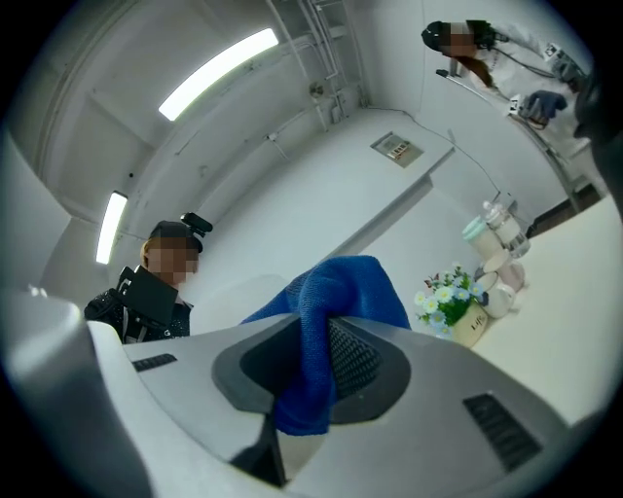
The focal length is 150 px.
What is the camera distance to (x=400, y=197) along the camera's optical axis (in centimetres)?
145.4

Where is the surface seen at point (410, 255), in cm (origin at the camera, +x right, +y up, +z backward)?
(99.9, -11.4, -137.7)

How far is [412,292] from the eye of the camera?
1.281m

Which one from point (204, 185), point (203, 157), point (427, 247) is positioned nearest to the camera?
point (427, 247)

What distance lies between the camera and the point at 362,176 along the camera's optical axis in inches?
63.77

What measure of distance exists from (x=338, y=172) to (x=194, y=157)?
6.479ft

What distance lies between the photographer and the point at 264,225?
76.65 inches

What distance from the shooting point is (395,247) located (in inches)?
57.18

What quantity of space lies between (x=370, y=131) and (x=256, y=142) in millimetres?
1639

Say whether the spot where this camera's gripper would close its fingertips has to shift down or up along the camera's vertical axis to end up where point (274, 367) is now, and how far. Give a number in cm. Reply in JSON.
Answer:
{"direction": "down", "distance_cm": 1.9}

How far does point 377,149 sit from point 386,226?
41.23 inches

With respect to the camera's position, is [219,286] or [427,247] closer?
[427,247]

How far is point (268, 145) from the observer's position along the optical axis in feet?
6.138

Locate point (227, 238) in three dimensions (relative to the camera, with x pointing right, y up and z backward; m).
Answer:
(-1.390, 0.090, -2.161)

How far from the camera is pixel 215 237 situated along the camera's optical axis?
2277 millimetres

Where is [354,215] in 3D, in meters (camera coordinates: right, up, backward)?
(0.438, 0.313, -1.544)

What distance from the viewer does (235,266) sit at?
1972 millimetres

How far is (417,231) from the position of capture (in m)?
1.403

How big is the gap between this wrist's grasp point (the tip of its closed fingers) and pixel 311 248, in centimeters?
152.4

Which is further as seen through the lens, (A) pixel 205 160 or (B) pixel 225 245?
(B) pixel 225 245

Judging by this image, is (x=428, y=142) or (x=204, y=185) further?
(x=204, y=185)

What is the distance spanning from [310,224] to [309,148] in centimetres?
128.8

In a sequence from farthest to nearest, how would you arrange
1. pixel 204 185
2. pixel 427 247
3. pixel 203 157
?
pixel 204 185
pixel 203 157
pixel 427 247

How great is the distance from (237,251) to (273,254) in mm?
663

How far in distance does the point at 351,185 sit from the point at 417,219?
838 millimetres

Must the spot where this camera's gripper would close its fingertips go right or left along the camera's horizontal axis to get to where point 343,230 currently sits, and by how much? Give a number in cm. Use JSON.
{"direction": "right", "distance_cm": 31.6}

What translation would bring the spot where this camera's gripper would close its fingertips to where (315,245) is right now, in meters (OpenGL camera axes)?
(0.025, 0.040, -1.512)
